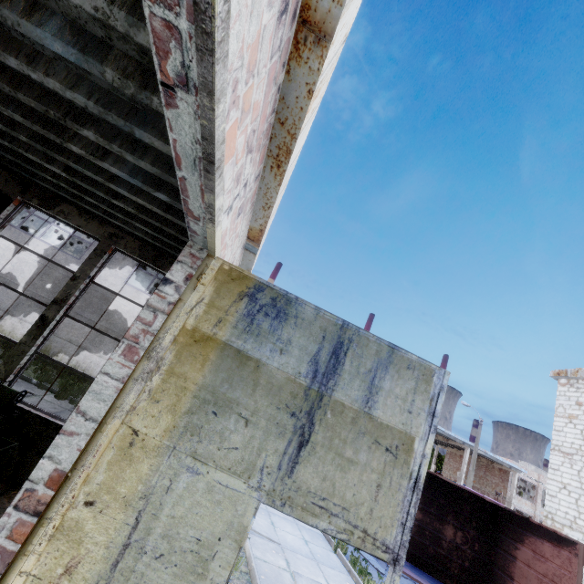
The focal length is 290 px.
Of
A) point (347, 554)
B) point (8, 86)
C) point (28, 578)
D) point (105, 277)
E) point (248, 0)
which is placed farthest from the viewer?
point (105, 277)

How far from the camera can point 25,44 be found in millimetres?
2654

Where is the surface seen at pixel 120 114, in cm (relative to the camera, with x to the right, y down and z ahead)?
(-161, -167, 275)

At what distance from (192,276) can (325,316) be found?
1.41 m

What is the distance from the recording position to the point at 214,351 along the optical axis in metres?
2.73

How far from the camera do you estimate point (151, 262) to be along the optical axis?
6.05 meters

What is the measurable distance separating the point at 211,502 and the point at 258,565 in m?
5.25

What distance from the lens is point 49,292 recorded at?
1424 cm

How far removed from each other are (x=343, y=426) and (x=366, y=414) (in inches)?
10.0

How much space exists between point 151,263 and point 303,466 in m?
5.07

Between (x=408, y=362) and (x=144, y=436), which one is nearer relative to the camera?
(x=144, y=436)

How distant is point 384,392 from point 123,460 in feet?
7.76

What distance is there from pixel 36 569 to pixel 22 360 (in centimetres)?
424

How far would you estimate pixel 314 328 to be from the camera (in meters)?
2.96

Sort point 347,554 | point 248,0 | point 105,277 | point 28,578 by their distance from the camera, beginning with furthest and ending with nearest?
point 105,277
point 347,554
point 28,578
point 248,0

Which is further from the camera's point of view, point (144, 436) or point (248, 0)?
point (144, 436)

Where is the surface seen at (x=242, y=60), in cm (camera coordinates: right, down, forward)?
(-24, -109, 138)

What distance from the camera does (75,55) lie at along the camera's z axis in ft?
7.54

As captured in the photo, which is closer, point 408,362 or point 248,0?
point 248,0

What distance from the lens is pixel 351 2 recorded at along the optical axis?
179 cm

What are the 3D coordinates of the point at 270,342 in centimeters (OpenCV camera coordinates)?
(-21, 49, 284)

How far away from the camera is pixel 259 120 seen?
2.14 m

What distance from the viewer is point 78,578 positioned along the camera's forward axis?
6.91ft
